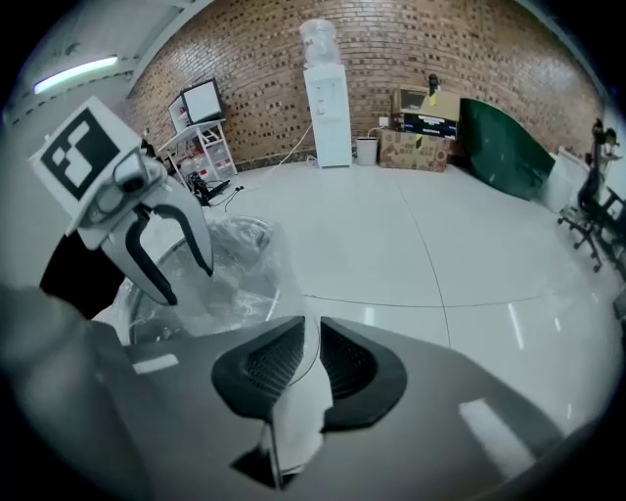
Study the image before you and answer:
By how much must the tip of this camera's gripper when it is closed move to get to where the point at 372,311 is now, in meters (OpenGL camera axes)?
(0.170, -0.129, -0.267)

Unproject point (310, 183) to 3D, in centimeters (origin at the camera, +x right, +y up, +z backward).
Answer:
(-2.0, 47.5, -107.1)

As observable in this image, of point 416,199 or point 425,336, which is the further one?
point 416,199

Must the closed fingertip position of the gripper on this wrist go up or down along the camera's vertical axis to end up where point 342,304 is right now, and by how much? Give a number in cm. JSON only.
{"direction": "down", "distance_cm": 11.6}

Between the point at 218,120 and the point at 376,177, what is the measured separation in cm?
193.0

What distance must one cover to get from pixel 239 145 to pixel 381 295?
7.486 feet

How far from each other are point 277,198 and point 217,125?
1.578 m

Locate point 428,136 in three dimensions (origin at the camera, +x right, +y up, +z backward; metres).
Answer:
(0.945, 0.895, -0.852)

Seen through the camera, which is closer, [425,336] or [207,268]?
[207,268]

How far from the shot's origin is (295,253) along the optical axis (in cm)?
57.1

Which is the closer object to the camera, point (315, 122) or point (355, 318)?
point (355, 318)

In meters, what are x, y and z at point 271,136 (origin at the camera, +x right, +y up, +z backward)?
(-0.506, 1.329, -1.518)

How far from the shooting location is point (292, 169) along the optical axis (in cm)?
142.8

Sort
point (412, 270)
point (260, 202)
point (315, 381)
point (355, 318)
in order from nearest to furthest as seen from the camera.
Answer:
point (315, 381)
point (355, 318)
point (412, 270)
point (260, 202)

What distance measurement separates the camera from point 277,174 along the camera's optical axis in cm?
139.6

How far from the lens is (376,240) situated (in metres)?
0.560

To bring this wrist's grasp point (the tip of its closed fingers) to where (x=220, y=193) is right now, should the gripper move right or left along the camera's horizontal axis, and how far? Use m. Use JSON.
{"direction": "left", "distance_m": 0.955}

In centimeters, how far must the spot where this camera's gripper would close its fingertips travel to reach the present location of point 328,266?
40.3

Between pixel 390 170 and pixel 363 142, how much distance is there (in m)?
0.342

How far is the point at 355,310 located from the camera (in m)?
0.384

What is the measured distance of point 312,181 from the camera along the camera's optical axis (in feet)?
3.578

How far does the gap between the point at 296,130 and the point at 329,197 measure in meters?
1.203

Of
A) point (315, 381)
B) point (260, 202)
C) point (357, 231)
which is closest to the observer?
point (315, 381)

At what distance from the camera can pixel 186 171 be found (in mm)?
1747

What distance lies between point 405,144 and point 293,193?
3.333 ft

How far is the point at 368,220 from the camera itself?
654 mm

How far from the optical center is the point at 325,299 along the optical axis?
1.384ft
